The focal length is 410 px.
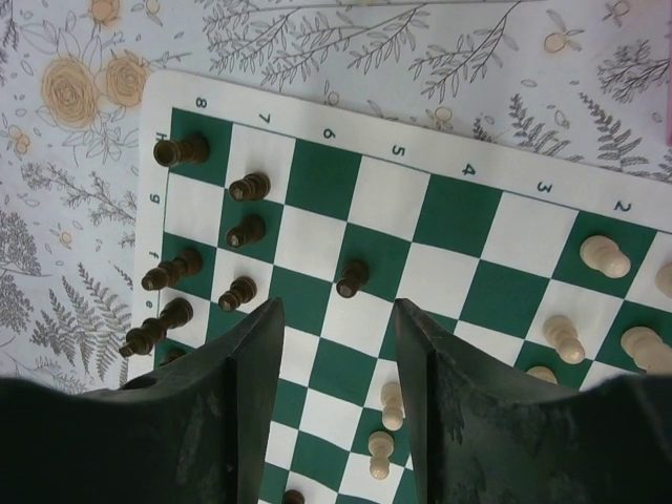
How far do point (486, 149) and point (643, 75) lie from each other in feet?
0.233

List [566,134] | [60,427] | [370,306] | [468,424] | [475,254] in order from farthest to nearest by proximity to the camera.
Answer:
[370,306]
[475,254]
[566,134]
[468,424]
[60,427]

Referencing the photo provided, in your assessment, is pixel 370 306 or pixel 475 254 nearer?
pixel 475 254

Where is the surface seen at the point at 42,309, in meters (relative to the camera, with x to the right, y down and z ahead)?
(-0.219, 0.039, 0.299)

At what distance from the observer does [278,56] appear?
211mm

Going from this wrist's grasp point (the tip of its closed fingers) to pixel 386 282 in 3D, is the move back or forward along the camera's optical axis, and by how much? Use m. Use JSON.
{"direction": "forward", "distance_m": 0.083}

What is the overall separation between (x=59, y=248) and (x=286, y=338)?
0.558 ft

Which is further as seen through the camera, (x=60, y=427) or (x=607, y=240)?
(x=607, y=240)

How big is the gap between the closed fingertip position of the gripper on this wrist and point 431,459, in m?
0.068

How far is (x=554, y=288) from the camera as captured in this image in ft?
0.700

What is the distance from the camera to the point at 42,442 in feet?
0.121

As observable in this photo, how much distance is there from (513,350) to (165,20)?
262mm

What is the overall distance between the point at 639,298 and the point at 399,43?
0.574 ft

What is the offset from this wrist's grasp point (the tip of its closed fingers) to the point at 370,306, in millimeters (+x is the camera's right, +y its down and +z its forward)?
(19, 9, 89)

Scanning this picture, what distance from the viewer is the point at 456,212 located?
0.697ft

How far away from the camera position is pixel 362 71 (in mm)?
204

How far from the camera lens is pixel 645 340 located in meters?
0.199

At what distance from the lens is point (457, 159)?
204 mm

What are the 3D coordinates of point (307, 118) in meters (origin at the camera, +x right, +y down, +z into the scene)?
(-0.017, -0.073, 0.216)

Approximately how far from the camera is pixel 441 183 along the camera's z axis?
210 millimetres

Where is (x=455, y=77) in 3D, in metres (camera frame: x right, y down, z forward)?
(0.055, -0.086, 0.196)

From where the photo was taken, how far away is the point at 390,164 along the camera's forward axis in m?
0.213

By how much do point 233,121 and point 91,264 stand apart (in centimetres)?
14.5

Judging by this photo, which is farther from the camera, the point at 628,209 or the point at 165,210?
the point at 165,210

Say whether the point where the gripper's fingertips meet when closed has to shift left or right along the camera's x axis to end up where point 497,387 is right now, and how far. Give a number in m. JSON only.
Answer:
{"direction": "right", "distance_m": 0.029}

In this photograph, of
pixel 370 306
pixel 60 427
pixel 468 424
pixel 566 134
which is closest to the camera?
pixel 60 427

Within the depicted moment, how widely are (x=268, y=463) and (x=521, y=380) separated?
0.865ft
